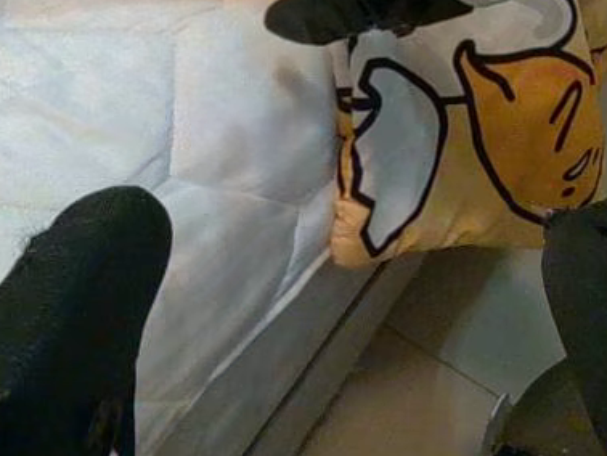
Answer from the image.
Query: Of the point at (143, 45) and the point at (111, 321), which lies nearer to the camera?
Result: the point at (111, 321)
Query: What distance is the point at (331, 55) from the camera at in m?
Result: 0.386 metres
Query: What's the distance between the point at (143, 45) and the point at (530, 93) in m?
Result: 0.245 metres
Query: Please report the distance between the lens and the point at (444, 84). In m, please.
Result: 0.403 metres
Query: Depth of the point at (530, 93) minus depth of the point at (204, 57) in m?
Result: 0.063 metres
